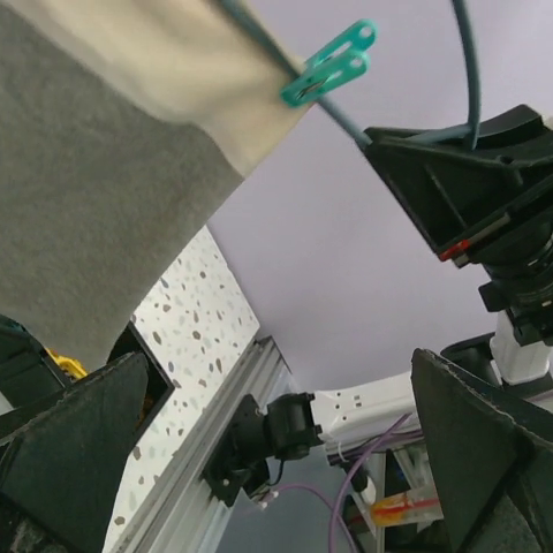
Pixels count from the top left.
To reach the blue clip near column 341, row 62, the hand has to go right.
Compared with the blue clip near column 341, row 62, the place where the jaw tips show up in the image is lower.
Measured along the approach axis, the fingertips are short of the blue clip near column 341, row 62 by 5 in.
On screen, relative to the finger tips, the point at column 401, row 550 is lower.
